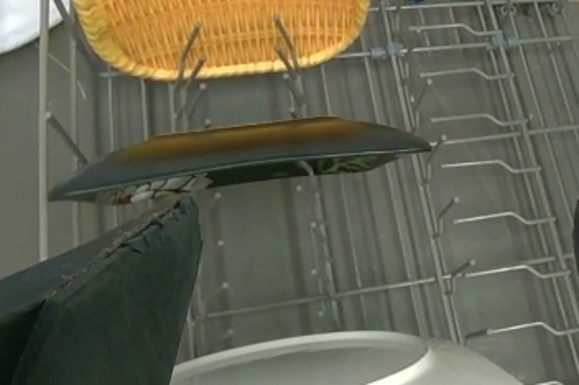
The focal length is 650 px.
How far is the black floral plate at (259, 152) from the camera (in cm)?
32.5
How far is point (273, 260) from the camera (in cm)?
49.9
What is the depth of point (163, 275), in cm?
12.6
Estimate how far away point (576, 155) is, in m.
0.586
